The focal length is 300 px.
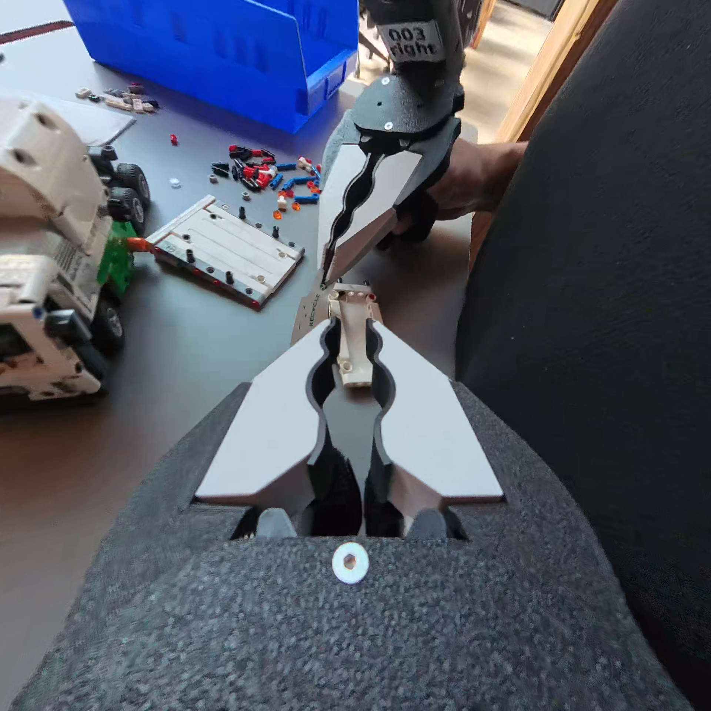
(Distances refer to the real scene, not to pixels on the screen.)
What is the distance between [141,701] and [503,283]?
0.720 ft

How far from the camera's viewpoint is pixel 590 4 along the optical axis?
1.537 ft

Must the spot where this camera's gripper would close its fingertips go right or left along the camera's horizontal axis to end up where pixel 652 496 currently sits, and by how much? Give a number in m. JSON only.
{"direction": "right", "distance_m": 0.093}

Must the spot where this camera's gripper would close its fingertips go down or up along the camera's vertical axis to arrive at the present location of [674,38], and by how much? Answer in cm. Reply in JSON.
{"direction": "up", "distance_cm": 10.8}

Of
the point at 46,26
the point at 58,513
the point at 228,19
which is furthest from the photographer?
the point at 46,26

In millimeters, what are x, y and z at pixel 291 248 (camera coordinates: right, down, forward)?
(-54, -92, 255)

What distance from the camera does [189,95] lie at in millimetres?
368

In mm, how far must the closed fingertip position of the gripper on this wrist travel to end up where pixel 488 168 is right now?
205

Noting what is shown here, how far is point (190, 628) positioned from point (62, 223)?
0.186 meters

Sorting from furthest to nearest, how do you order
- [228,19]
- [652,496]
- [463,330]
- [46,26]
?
1. [46,26]
2. [228,19]
3. [463,330]
4. [652,496]

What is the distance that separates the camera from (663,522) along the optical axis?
90mm

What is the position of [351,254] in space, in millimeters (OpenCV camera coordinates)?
(-3, -67, 198)

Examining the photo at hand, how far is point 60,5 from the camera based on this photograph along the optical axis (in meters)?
0.424

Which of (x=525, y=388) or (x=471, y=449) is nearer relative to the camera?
(x=471, y=449)

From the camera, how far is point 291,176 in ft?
1.066

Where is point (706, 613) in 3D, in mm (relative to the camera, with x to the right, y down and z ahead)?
(97, 71, 83)

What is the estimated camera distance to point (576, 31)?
49.3 cm

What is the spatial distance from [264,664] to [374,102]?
281 millimetres

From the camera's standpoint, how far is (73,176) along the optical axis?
0.152 m

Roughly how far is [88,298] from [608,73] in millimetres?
281

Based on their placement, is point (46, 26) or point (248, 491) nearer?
point (248, 491)

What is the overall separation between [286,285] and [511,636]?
0.781 ft

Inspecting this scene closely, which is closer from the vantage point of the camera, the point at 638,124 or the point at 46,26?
the point at 638,124

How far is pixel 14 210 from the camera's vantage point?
5.26 inches

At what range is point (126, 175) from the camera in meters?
0.231

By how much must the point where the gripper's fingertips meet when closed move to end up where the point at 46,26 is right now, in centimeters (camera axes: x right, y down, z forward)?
(-40.1, -41.3, 23.4)

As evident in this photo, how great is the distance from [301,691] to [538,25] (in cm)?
766.2
